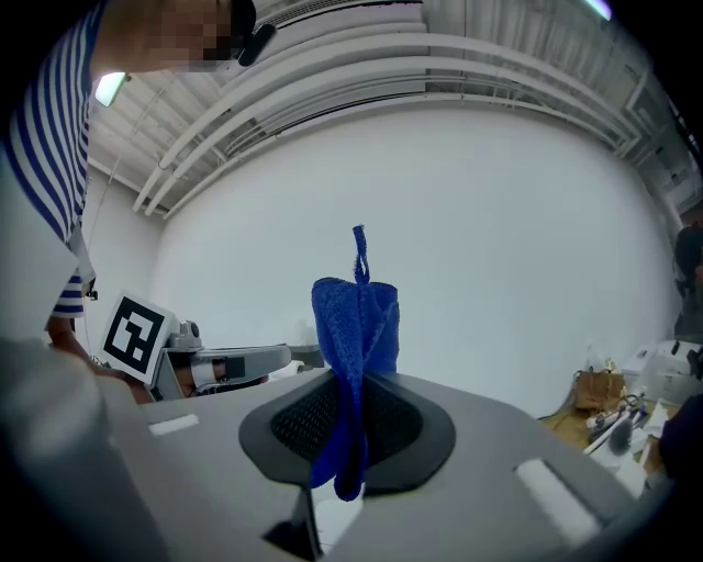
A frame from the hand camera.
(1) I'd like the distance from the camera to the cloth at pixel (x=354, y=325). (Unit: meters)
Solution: 0.100
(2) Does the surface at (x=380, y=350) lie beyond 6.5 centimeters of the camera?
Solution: Yes.
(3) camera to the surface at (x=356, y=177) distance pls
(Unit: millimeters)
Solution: 669
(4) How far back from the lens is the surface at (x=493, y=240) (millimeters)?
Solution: 497
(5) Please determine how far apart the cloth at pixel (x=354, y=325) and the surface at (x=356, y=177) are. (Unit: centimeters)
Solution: 75.8
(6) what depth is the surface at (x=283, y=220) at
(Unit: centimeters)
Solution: 74.2
